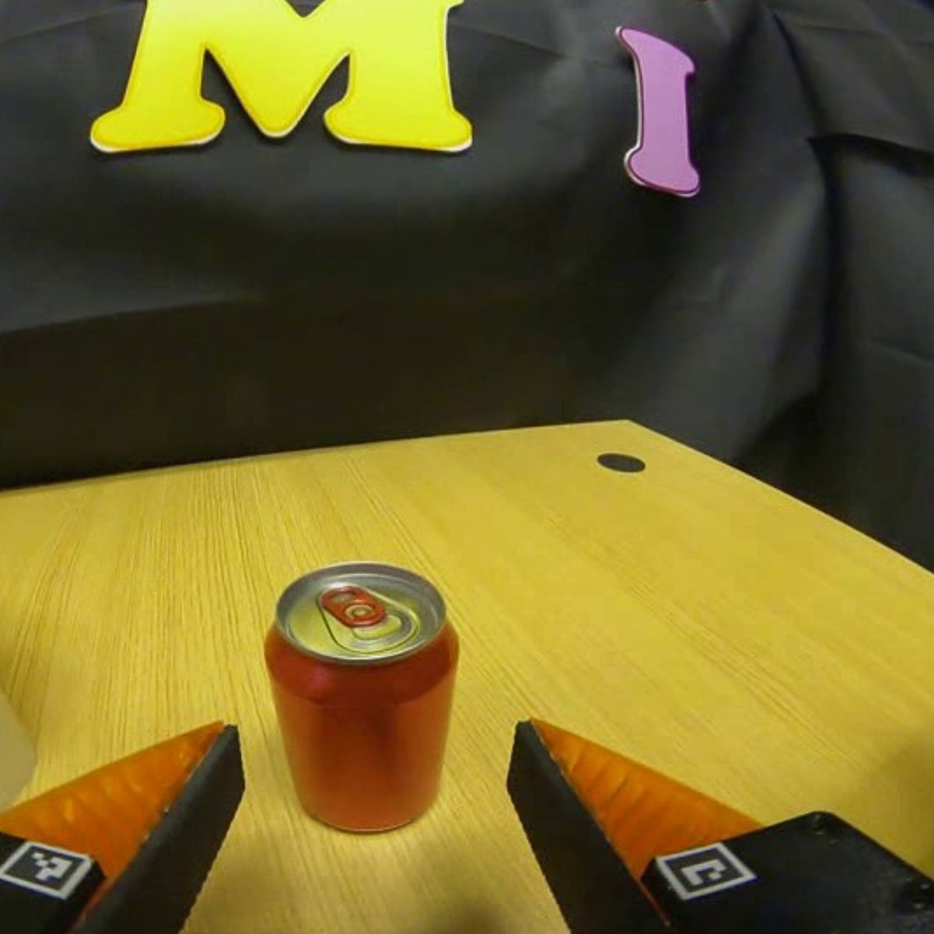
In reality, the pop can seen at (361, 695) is fifty-three millimetres wide.
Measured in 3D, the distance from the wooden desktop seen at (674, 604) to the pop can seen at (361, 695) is two hundred sixty-five millimetres.
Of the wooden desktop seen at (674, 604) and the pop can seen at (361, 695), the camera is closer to the pop can.
